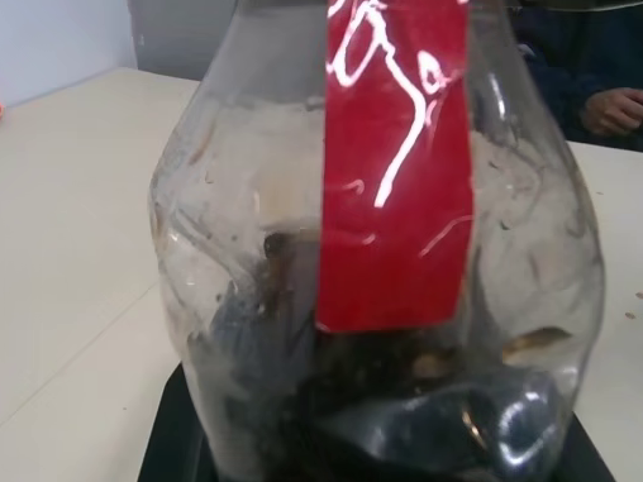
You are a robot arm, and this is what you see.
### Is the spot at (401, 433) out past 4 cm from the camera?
yes

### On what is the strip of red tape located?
The strip of red tape is on the clear plastic object.

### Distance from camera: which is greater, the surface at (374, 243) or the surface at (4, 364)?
the surface at (4, 364)

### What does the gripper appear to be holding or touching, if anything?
Possibly a clear plastic container; contact is unclear

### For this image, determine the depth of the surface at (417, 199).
7.4 cm

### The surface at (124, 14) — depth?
76.1 cm

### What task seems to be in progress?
Possibly handling a container; the task is unclear

